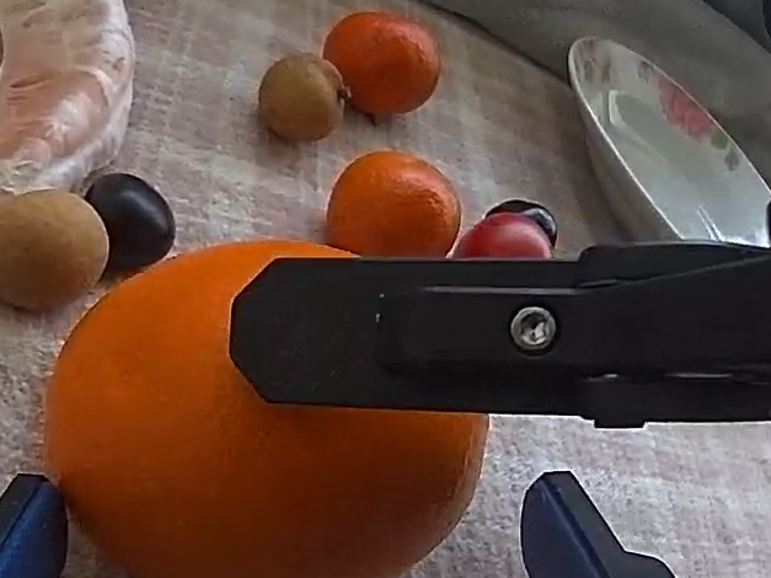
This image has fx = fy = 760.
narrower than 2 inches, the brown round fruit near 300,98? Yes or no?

Yes.

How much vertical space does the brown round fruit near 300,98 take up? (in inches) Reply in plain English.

I'd say 0.9 inches.

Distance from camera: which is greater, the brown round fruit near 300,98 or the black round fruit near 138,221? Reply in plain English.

The more distant is the brown round fruit.

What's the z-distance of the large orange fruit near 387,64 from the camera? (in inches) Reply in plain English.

It's roughly 9.5 inches from the lens.

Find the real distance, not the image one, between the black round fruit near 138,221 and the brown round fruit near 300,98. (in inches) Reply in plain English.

2.8 inches

